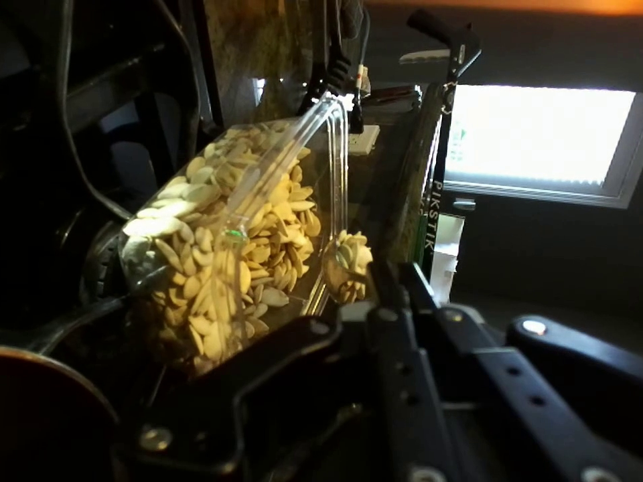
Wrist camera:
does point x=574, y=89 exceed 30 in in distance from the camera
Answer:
Yep.
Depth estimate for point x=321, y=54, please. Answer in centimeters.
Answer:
60.1 cm.
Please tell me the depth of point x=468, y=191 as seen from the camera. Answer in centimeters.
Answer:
302.8 cm.
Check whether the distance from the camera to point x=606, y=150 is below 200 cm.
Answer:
Nope.
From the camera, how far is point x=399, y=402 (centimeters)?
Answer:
8.8 cm.
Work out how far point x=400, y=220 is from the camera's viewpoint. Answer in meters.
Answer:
0.600 m.
